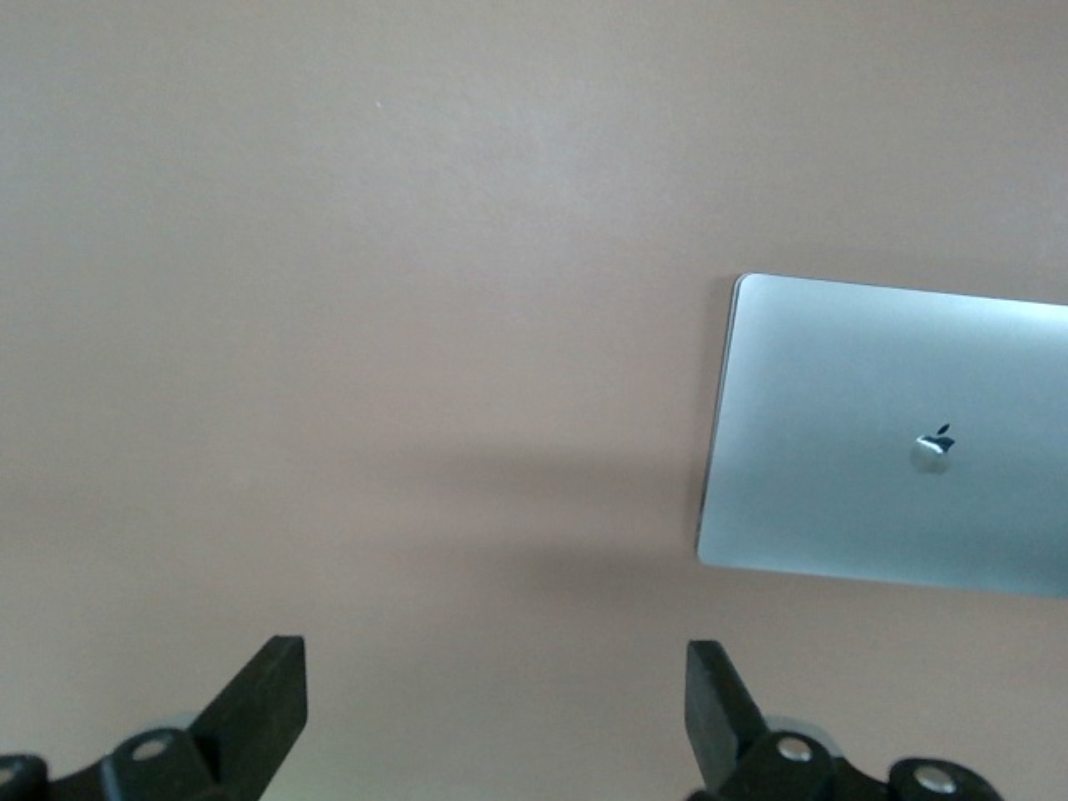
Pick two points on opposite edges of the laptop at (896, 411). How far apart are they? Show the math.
Physical size ≈ 20.7 cm
Opposite edges: (881, 579), (908, 290)
Size in the image = √((908 - 881)² + (579 - 290)²) = 290 px
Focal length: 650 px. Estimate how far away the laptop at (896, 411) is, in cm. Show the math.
Depth = focal length · physical size / size in the image = 650 · 20.7 / 290 = 46.4 cm
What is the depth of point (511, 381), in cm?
45.3
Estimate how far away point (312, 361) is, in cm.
45.2
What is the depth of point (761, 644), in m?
0.484
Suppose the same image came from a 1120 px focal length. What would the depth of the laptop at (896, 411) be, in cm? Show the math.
Depth = focal length · physical size / size in the image = 1120 · 20.7 / 290 = 79.9 cm
